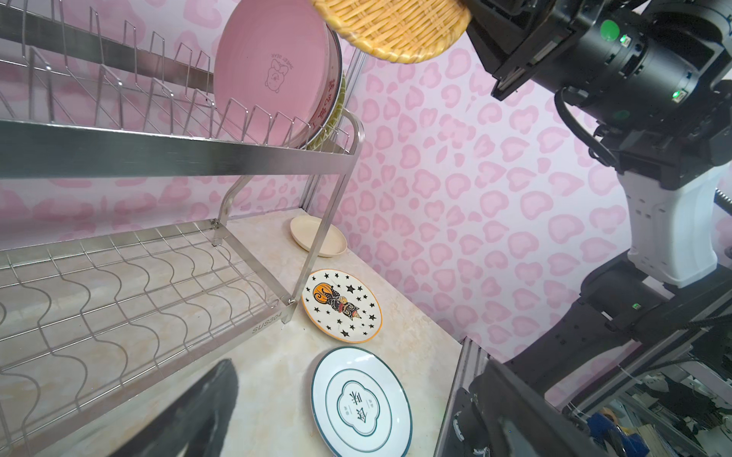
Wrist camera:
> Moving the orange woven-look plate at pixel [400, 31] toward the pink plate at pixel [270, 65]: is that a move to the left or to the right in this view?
Left
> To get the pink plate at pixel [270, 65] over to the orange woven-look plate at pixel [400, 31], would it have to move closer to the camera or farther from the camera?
Closer
